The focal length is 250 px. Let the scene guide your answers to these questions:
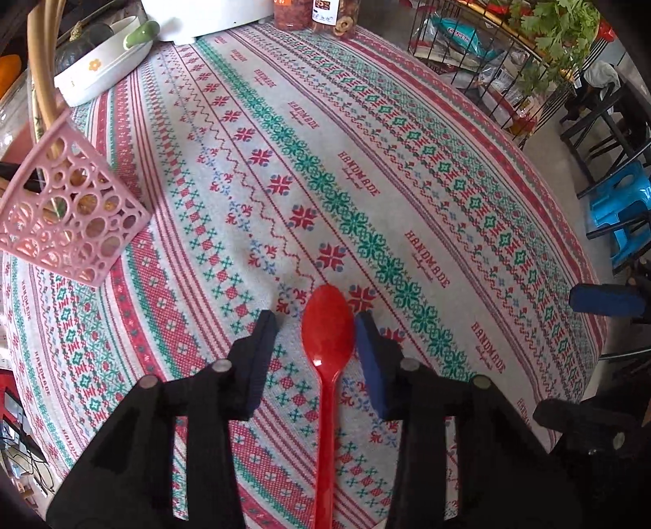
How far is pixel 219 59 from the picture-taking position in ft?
0.671

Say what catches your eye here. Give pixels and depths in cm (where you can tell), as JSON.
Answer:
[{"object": "pink perforated utensil holder", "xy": [68, 215]}, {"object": "blue stool", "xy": [618, 207]}, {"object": "red plastic spoon", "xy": [327, 337], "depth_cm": 11.5}]

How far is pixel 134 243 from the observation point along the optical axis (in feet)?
0.445

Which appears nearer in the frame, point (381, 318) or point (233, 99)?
point (381, 318)

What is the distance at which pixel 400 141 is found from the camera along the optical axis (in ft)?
0.562

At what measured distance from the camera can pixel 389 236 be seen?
0.144 metres

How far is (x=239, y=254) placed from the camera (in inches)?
5.35

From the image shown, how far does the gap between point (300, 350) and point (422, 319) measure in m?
0.070

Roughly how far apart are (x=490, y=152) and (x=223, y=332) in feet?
0.830

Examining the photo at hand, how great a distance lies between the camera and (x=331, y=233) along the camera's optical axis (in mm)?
144

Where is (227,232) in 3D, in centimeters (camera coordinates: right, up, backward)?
(-5.0, 1.3, -14.0)

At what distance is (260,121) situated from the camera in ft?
0.564

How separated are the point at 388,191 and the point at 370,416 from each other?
135 millimetres

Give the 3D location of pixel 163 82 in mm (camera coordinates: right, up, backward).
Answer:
(-169, 194, -191)

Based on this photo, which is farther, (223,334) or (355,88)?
(355,88)

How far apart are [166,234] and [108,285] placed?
5.8 centimetres

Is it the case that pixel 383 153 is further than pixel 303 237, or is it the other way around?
pixel 383 153

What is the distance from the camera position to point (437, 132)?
0.178 metres
